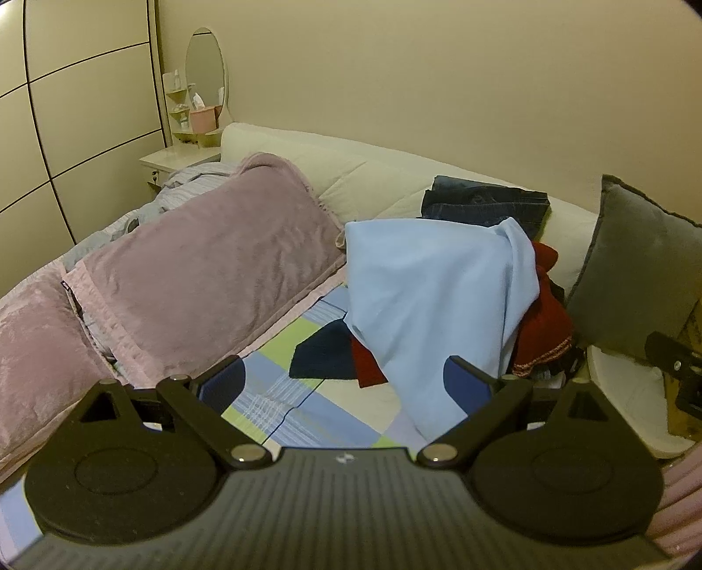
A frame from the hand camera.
Prompt: Is a nightstand in the frame? Return a boolean.
Response: true

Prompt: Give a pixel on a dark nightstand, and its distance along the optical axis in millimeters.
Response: no dark nightstand visible

Prompt: What's the distance to the mauve blanket at (202, 272) from the camera position (millimeters)?
Response: 722 millimeters

Prompt: Do you see a checked sheet anywhere? Return a boolean.
Response: true

Prompt: If you measured from the camera, how much farther would pixel (253, 206) be than the light blue garment at (432, 298) (millimeters)?
Response: 354 millimeters

